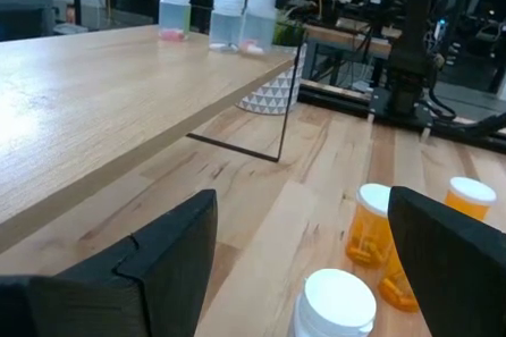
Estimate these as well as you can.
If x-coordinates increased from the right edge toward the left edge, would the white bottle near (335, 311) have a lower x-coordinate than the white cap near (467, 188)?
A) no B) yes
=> A
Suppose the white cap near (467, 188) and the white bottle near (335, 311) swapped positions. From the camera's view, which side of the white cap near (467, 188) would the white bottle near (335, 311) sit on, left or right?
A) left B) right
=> B
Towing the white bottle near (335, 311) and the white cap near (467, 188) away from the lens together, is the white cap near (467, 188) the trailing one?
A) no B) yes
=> A
